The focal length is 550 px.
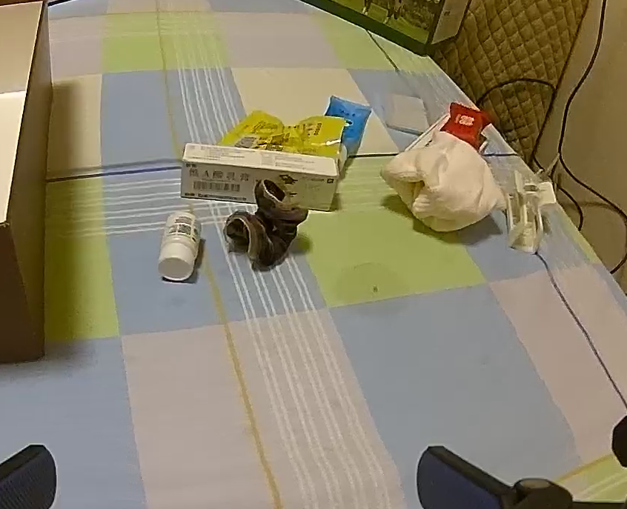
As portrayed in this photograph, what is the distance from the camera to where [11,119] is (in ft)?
1.511

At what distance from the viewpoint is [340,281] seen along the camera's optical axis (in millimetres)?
406

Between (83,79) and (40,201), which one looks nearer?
(40,201)

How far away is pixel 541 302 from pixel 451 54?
624mm

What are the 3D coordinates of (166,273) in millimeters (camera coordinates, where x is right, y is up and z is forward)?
(-100, -12, 367)

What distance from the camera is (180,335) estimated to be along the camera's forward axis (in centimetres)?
34.4

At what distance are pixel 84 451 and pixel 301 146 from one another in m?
0.317

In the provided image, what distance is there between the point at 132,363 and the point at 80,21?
52.0 centimetres

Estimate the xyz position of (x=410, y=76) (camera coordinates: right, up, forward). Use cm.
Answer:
(12.8, 22.8, 67.6)

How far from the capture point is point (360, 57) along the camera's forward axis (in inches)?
26.84

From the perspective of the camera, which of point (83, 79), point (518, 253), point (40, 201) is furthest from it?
point (83, 79)

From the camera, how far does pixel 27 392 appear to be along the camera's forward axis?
28.8 centimetres

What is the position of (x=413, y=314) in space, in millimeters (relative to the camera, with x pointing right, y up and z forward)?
(73, -43, 399)

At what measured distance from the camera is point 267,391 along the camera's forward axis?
12.91 inches

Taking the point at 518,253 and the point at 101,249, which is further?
the point at 518,253

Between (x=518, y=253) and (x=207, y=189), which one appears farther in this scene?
(x=518, y=253)

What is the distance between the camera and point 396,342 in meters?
0.377

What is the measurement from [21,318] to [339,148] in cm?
30.8

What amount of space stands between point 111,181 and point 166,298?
0.133m

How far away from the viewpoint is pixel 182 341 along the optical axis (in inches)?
13.42

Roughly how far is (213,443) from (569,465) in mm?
243

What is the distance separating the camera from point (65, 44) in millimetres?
579

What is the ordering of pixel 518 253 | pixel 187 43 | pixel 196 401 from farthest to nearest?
1. pixel 187 43
2. pixel 518 253
3. pixel 196 401
